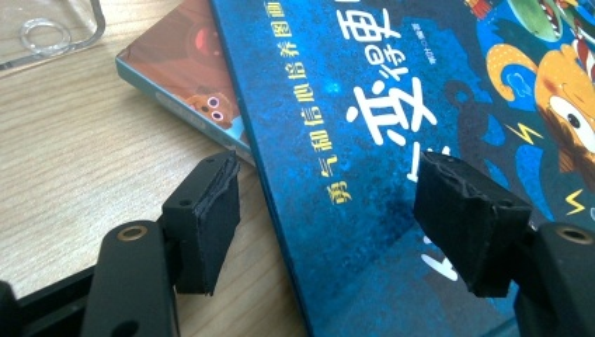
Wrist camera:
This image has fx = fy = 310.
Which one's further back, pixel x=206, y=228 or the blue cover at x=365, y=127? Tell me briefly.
The blue cover at x=365, y=127 is more distant.

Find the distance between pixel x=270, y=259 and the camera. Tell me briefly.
4.4 inches, roughly.

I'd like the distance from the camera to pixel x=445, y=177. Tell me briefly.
The camera is 3.1 inches from pixel x=445, y=177.

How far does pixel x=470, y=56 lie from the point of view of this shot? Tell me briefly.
It's 5.5 inches away.

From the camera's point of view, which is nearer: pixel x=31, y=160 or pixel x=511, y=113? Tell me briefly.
That would be pixel x=31, y=160.

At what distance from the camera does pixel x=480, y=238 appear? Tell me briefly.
Pixel x=480, y=238 sits about 2.6 inches away.

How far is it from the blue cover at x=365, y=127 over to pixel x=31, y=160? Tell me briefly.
Looks like 4.3 inches.

